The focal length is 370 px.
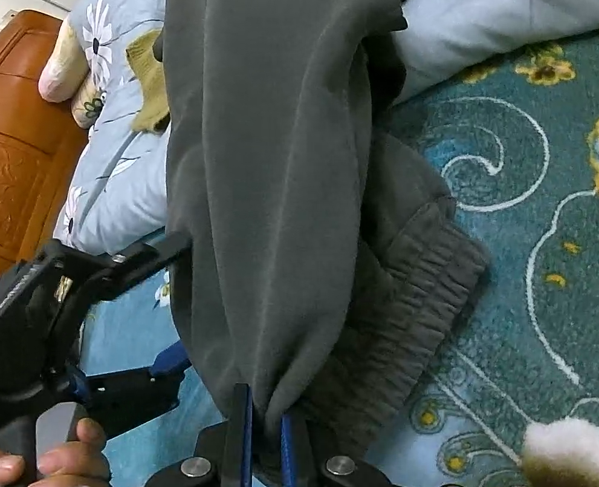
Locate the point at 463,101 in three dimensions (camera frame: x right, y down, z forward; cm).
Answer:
(11.9, -10.6, 23.8)

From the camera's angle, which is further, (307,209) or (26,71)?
(26,71)

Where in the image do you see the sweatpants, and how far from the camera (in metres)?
[262, 124], 0.153 metres

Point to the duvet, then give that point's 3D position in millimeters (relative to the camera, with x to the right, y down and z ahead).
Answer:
(503, 23), at (144, -159, 199)

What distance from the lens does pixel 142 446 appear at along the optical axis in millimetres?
338

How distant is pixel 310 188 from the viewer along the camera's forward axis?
0.136 metres

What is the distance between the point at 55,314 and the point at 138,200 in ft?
1.078

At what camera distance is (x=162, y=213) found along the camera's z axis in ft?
1.472

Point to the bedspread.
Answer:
(593,307)

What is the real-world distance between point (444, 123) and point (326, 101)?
139 millimetres

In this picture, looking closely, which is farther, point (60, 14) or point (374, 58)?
point (60, 14)

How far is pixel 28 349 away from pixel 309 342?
14.8 centimetres

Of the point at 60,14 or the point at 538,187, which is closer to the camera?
the point at 538,187

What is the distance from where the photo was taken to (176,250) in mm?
187

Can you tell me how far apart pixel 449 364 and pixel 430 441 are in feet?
0.139

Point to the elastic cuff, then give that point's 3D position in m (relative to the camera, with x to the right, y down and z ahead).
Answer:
(418, 307), at (0.055, 0.027, 0.163)

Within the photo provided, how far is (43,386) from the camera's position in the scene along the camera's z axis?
156mm

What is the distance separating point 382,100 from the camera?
0.254 metres

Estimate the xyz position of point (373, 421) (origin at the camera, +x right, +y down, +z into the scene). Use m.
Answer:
(0.035, 0.077, 0.150)

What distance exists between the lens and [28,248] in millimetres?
934

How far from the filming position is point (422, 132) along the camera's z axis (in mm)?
254
